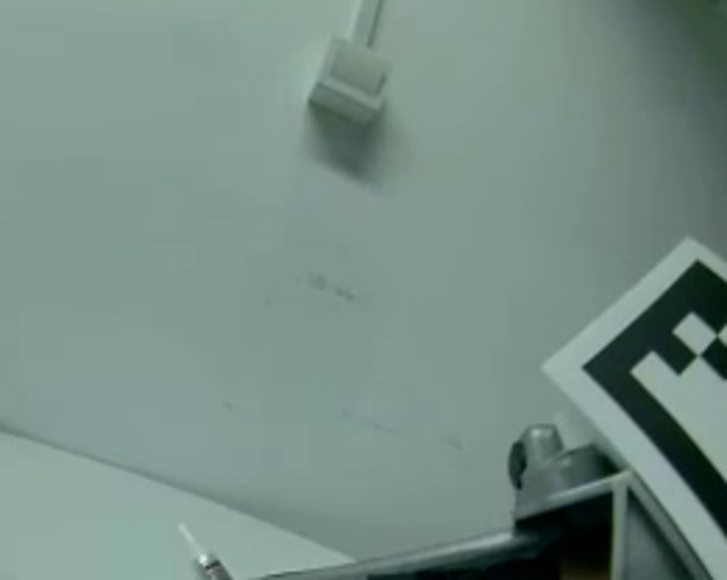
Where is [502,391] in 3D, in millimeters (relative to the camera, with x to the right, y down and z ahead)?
(224, 149, 687)

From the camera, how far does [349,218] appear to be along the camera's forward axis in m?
0.59

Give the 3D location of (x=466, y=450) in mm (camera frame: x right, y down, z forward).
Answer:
(171, 237, 655)

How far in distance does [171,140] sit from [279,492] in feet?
1.59

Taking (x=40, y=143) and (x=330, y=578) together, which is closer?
(x=330, y=578)

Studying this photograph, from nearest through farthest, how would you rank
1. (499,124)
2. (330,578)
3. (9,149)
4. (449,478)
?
(330,578) → (9,149) → (449,478) → (499,124)

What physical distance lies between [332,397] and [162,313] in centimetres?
25.1

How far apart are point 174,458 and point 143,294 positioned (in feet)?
0.71

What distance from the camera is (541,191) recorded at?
2.426ft

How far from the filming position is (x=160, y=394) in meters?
0.47

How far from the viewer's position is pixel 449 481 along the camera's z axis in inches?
25.20

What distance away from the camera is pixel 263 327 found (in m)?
0.53

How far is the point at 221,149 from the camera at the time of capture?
0.52 metres

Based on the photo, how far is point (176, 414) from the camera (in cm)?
47.3

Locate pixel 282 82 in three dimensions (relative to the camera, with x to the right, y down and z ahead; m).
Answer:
(-0.090, -0.278, 0.565)

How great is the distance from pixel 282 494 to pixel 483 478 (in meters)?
0.34

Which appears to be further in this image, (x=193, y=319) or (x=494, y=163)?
(x=494, y=163)

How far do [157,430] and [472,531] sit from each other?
21.33 inches

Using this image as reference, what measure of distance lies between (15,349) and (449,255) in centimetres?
60.5

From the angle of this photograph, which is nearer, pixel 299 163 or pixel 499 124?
pixel 299 163

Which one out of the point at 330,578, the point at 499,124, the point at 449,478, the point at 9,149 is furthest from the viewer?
the point at 499,124

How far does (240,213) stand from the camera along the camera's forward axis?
0.53 m

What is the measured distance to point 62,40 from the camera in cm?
45.1
